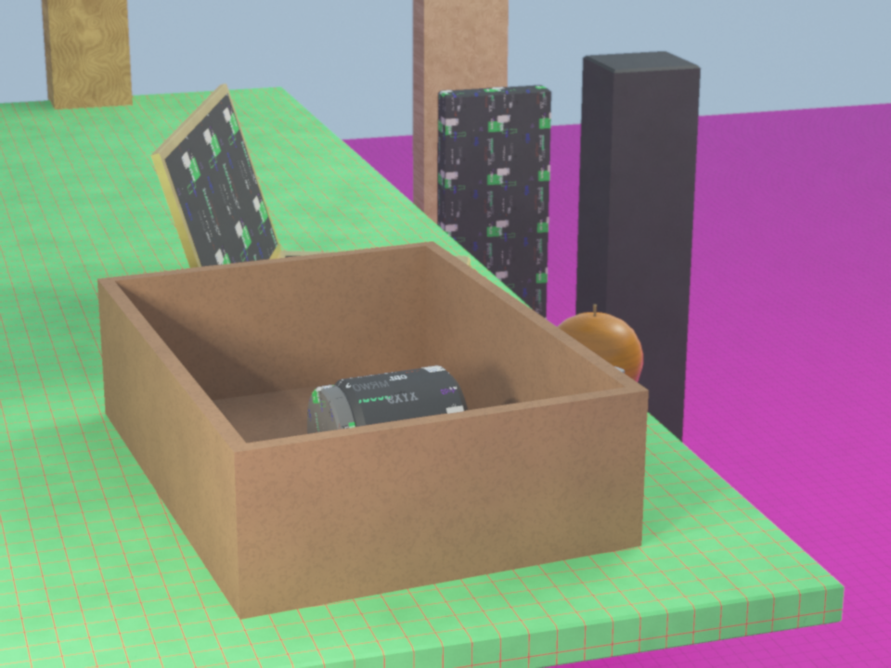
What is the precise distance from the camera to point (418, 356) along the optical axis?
5.491 ft

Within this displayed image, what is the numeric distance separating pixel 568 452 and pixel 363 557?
161mm

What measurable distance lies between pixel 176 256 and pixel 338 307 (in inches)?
17.57

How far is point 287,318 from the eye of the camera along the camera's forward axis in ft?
5.292

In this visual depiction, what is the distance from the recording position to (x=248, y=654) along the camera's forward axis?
1.195m

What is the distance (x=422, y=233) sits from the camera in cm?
211.4

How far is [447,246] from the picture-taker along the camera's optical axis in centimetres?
206.5

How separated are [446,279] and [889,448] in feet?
7.134

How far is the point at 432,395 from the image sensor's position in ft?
4.555

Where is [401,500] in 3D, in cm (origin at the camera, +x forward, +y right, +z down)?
(125.8, -3.0, 11.2)

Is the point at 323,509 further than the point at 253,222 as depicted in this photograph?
No

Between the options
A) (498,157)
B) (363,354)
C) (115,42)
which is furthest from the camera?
(498,157)

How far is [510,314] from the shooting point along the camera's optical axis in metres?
1.489

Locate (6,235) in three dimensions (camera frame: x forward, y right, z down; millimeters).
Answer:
(2100, -492, -111)

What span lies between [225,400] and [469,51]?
2257mm

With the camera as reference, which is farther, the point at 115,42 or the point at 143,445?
the point at 115,42

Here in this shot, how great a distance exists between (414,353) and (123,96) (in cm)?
121.6

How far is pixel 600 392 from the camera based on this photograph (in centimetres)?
130.3

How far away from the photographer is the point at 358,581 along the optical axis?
1.265 metres

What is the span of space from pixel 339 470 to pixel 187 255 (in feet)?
1.680

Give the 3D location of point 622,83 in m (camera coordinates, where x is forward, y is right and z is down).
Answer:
(2.708, 0.256, -0.363)

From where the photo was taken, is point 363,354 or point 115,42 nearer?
point 363,354

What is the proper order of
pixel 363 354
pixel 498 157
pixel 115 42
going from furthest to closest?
pixel 498 157, pixel 115 42, pixel 363 354
